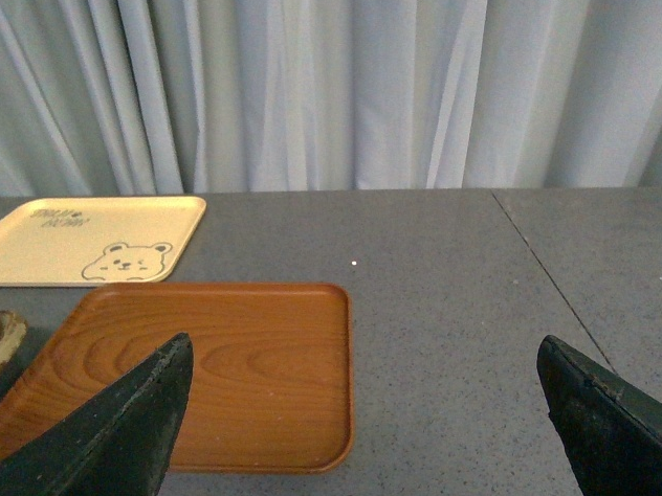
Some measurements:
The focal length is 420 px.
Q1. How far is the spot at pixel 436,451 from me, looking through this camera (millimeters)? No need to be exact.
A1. It's roughly 326mm from the lens.

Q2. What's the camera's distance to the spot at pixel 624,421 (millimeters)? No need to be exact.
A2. Close to 72mm.

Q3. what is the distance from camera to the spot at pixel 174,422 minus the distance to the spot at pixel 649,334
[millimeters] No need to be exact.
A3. My estimate is -340mm.

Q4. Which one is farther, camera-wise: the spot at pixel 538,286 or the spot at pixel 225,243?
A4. My answer is the spot at pixel 225,243.

